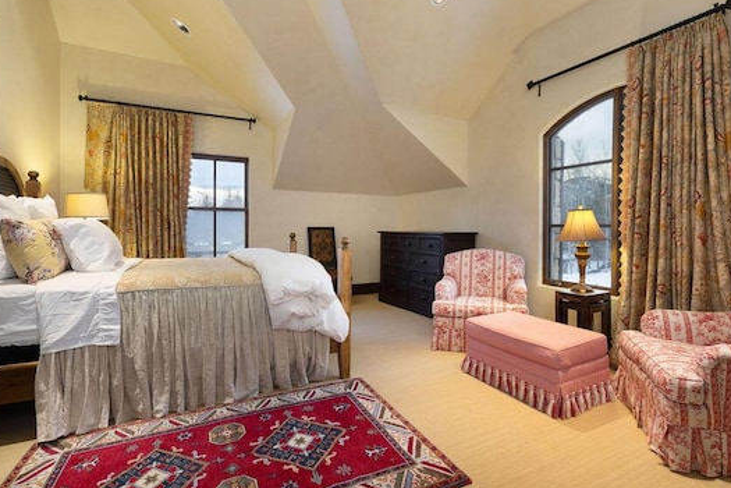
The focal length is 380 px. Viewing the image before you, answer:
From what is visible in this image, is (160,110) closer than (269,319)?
No

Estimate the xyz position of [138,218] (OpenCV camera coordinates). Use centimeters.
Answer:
(-271, -32, 471)

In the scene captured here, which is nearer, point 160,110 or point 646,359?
point 646,359

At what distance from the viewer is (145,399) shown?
226 cm

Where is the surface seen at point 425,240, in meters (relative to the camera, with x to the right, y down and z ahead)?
(0.76, -0.05, 4.64)

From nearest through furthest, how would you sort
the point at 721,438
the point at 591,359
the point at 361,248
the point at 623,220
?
the point at 721,438 → the point at 591,359 → the point at 623,220 → the point at 361,248

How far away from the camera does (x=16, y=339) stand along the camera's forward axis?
1995 mm

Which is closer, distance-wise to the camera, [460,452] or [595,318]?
[460,452]

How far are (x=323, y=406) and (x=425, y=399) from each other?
65cm

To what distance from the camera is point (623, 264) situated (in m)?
2.89

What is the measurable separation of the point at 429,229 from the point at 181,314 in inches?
148

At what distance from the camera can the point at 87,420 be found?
2137 mm

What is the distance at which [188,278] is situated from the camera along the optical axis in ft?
7.85

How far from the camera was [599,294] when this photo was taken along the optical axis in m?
2.75

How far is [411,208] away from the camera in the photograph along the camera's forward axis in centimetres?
590

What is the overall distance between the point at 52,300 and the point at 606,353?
315 cm

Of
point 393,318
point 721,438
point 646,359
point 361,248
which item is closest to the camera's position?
point 721,438

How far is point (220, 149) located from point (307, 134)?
1342mm

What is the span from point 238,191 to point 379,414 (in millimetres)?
4112

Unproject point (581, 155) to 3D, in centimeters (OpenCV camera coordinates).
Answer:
(202, -83, 334)

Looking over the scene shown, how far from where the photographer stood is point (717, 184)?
227 cm

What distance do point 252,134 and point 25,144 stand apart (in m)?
2.46

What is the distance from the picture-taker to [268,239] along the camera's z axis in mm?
5564
